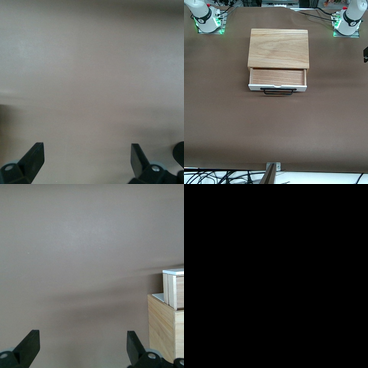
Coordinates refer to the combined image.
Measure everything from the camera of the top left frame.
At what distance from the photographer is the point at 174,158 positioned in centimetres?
59.6

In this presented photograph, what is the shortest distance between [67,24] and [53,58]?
0.427 feet

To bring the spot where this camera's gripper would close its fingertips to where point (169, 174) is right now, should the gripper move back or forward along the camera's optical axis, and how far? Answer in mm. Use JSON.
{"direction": "back", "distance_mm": 62}

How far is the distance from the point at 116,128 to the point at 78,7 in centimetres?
46.9

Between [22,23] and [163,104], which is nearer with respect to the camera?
[22,23]

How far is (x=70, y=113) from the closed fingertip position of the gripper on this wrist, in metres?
0.42

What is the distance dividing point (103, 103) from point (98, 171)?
287 mm

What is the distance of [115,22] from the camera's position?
0.53 meters

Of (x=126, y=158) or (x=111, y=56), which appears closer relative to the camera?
(x=111, y=56)

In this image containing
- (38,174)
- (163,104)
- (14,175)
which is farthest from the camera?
(38,174)

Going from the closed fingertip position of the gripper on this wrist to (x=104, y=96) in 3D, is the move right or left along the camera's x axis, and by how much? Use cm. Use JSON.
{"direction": "right", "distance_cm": 5.1}

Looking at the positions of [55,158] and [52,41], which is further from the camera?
[55,158]

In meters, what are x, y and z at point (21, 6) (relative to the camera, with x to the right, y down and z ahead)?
(-0.247, -0.300, 0.528)

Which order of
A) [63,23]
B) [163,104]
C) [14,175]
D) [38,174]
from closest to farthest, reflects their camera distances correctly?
[14,175] → [63,23] → [163,104] → [38,174]

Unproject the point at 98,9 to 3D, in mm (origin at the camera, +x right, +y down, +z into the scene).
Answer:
(21, -292, 527)

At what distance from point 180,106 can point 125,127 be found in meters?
0.23

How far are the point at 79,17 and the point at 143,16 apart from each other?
0.760 ft

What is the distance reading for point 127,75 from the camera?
556 millimetres

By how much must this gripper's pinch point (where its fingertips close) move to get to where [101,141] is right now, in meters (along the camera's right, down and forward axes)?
(0.040, 0.136, 0.427)

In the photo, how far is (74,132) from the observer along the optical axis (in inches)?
23.08

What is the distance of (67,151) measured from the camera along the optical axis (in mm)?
597

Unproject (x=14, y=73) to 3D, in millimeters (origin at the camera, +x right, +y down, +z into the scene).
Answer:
(-288, -70, 558)

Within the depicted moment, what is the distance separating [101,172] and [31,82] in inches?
18.09

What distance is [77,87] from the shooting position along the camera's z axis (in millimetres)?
563

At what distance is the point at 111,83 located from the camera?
0.56 meters

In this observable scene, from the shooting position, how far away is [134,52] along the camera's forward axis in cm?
54.5

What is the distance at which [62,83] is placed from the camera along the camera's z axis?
0.56m
